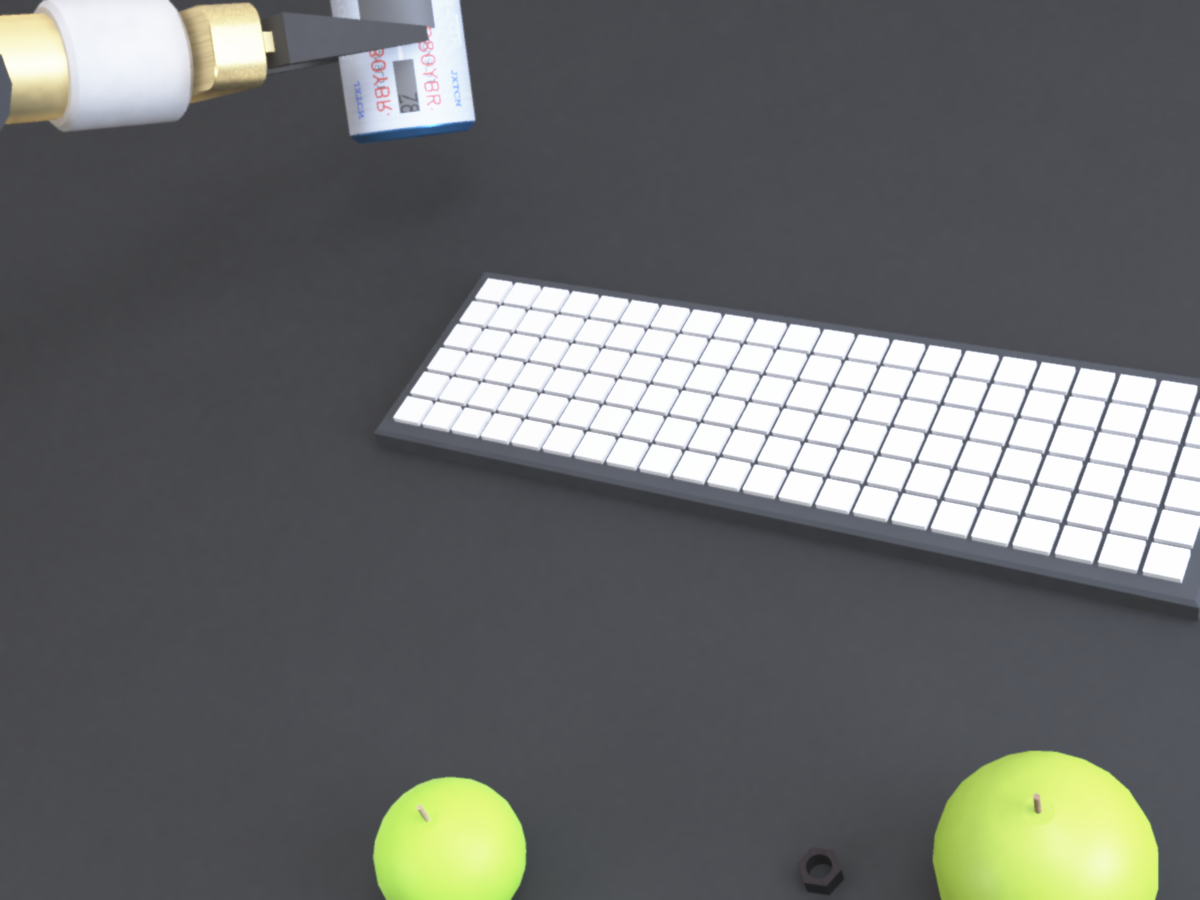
distance between the nut at x=815, y=860 and the spot at pixel x=991, y=474 ... 21 cm
distance between the keyboard at x=827, y=434 and the spot at pixel x=178, y=81 ... 38 cm
distance between the spot at pixel x=1080, y=529 and the spot at pixel x=572, y=342 ... 30 cm
distance between the spot at pixel x=184, y=0 and the spot at pixel x=1011, y=681 ... 91 cm
